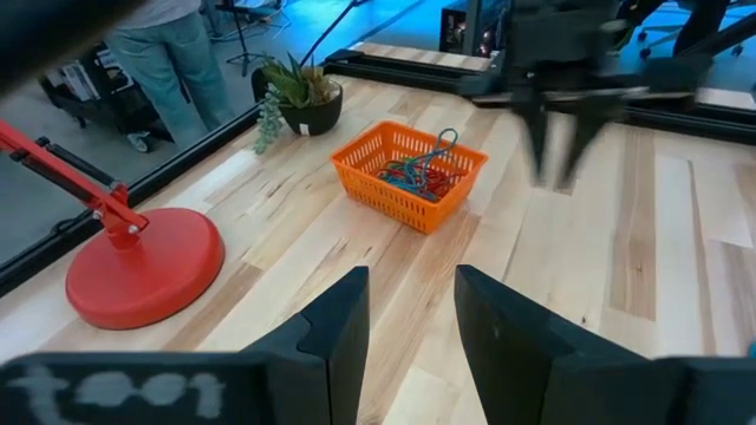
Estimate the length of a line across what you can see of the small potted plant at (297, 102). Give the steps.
True size ~ 11.8 cm
Endpoints: (262, 104), (341, 101)
Size in the image = sqrt((341 - 262)**2 + (104 - 101)**2) = 79 px
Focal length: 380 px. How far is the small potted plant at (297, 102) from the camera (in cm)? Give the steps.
Distance from the camera = focal length * true size / size in the image = 380 * 11.8 / 79 = 56.8 cm
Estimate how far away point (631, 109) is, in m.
0.58
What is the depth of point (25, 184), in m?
2.02
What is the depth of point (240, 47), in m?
3.45
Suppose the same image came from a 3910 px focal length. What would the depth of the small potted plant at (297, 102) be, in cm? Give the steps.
Distance from the camera = focal length * true size / size in the image = 3910 * 11.8 / 79 = 584.0 cm
